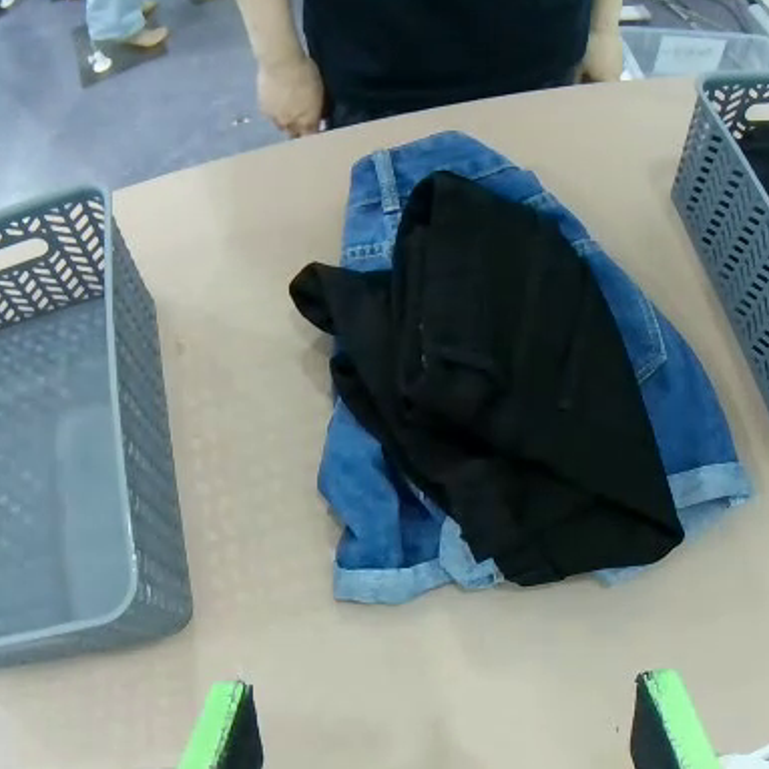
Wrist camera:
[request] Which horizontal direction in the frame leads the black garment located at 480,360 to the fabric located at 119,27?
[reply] left
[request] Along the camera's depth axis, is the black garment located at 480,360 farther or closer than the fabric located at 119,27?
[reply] closer
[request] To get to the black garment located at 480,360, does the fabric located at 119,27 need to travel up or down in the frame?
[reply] down
